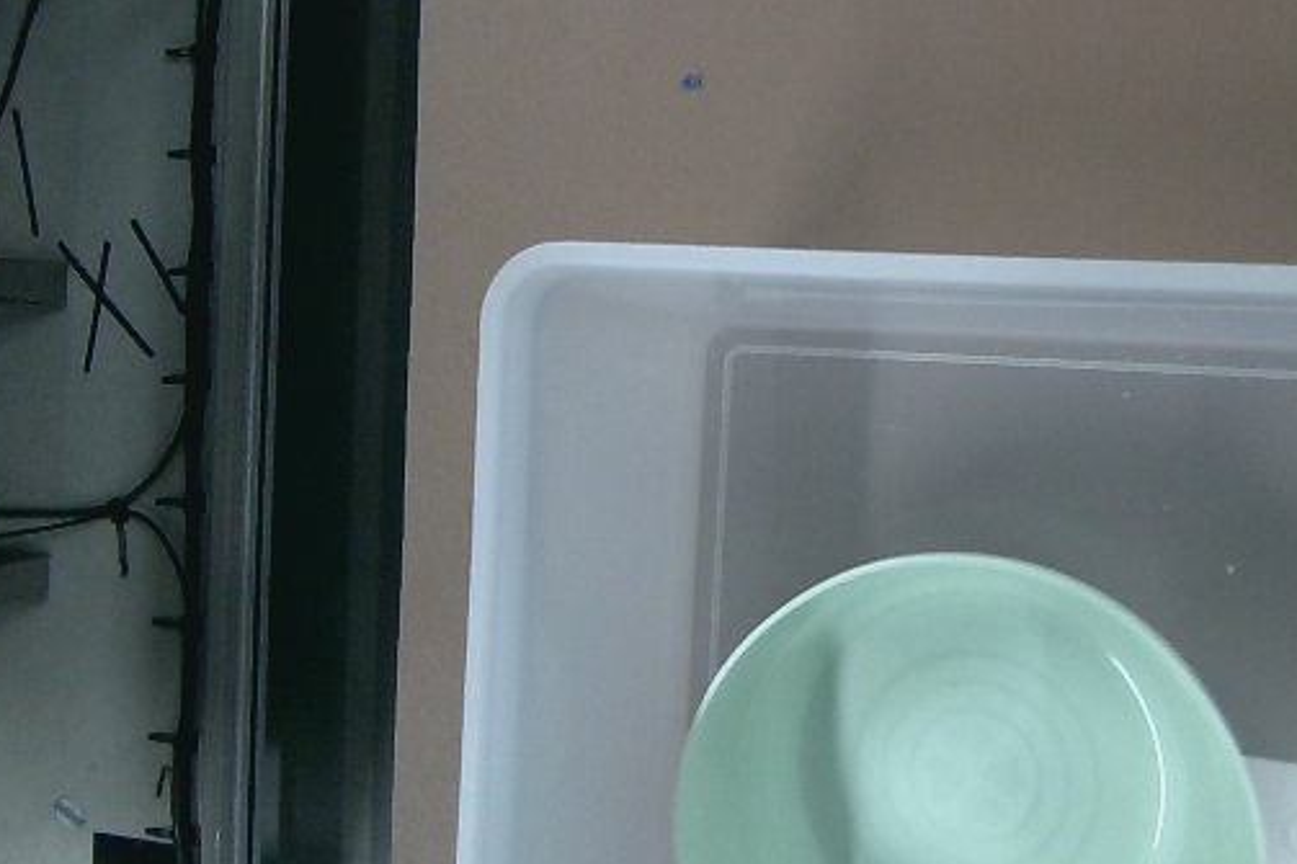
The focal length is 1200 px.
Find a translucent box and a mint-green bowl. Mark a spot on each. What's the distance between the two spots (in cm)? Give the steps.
Translucent box: pixel (999, 274), depth ≈ 19.5 cm
Mint-green bowl: pixel (973, 767), depth ≈ 29.2 cm
Difference across the image ≈ 11.6 cm
Depth difference = 29.2 − 19.5 = 9.7 cm
Distance = √(difference across the image² + depth difference²) = √(11.6² + 9.7²) = 15.1 cm
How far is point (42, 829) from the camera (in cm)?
119.0
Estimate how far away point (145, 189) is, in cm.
118.2
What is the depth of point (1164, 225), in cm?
28.8
